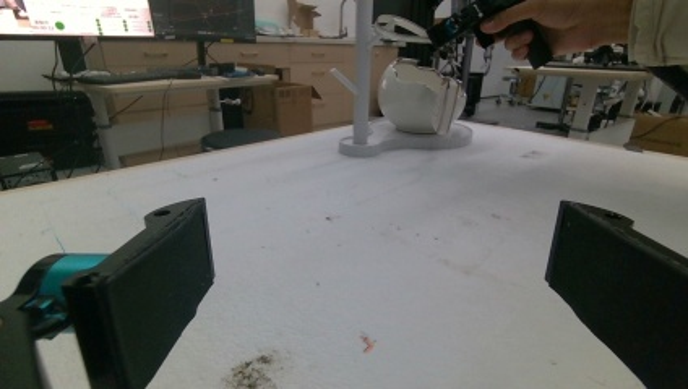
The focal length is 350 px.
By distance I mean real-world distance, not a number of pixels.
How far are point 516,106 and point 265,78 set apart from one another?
3179 millimetres

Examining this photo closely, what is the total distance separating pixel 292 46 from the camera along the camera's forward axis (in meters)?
2.59

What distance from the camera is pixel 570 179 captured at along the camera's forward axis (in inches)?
16.07

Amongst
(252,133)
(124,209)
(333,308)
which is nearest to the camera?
(333,308)

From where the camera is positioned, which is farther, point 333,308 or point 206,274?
point 333,308

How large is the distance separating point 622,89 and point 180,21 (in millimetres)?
2687

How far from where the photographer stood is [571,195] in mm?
362

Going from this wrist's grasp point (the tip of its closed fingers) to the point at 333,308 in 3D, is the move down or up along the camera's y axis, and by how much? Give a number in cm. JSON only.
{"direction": "down", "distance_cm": 5.7}

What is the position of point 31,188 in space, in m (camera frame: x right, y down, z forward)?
(-0.313, -0.006, 0.350)

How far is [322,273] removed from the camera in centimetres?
22.8

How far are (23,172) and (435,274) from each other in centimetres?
167.2

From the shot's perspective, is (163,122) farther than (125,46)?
No

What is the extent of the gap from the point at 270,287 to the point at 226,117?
2219 millimetres

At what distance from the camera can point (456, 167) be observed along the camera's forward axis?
43.8 cm

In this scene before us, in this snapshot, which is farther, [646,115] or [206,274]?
[646,115]

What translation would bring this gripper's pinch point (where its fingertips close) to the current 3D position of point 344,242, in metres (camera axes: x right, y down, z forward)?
(-0.009, 0.028, 0.152)

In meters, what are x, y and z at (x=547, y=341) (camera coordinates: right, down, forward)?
(0.103, 0.075, 0.178)

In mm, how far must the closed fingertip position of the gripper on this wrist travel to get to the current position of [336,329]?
94

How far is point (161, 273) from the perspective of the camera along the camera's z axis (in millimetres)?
67

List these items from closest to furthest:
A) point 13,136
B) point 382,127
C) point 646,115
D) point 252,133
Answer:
point 382,127
point 252,133
point 13,136
point 646,115

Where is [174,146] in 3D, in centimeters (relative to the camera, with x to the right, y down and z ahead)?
(-90.4, -25.6, 187.0)

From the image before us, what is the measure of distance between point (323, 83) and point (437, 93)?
2507 millimetres

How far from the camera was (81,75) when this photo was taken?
137.8 centimetres

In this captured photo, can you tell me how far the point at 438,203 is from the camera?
0.34m

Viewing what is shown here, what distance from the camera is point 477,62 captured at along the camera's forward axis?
3.81 meters

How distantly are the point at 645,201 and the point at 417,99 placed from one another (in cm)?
28.8

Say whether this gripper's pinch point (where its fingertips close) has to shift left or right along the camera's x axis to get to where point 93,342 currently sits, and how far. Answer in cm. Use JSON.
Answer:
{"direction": "left", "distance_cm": 4.8}
